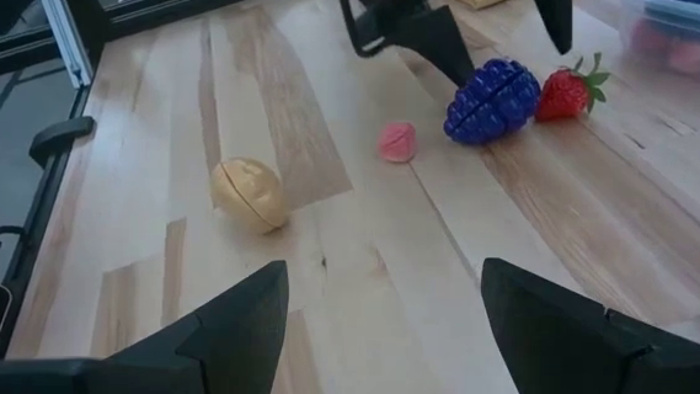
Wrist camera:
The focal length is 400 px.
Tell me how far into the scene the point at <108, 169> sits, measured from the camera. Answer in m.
about 0.343 m
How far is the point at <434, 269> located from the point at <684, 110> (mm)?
about 211 mm
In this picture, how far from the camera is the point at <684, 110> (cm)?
about 27.1 cm
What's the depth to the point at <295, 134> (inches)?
about 12.9 in
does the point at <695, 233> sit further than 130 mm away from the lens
yes
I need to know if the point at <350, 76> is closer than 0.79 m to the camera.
yes
